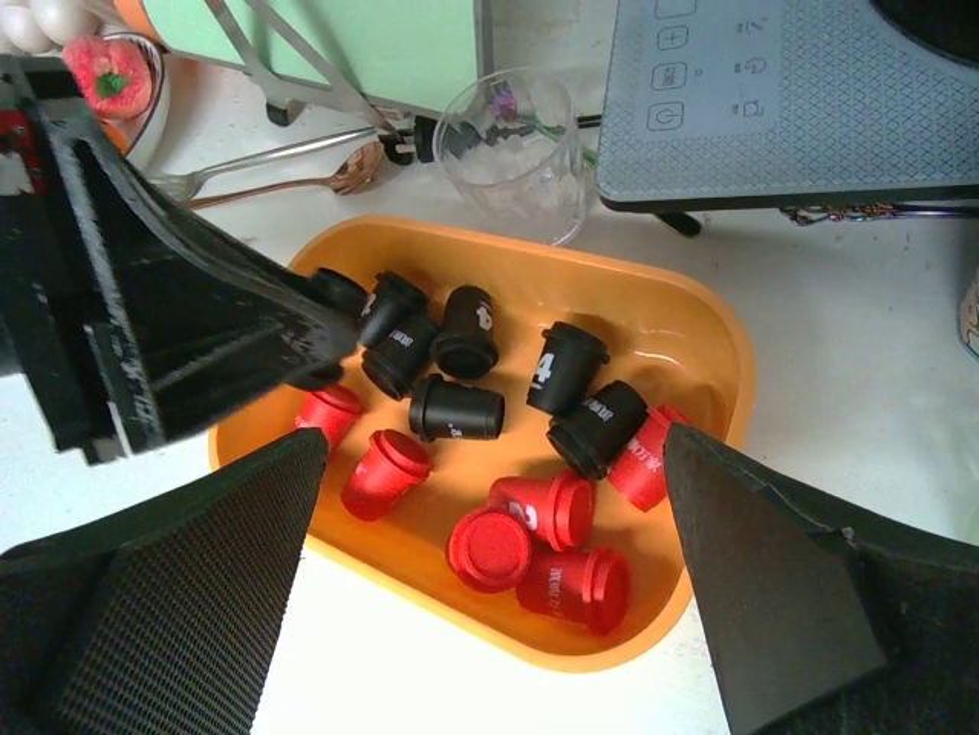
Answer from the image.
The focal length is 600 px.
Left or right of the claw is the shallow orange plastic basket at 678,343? right
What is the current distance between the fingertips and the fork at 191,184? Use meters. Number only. 0.442
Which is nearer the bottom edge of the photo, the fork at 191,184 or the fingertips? the fingertips
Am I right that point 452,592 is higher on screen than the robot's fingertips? no
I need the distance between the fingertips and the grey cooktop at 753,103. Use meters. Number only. 0.237
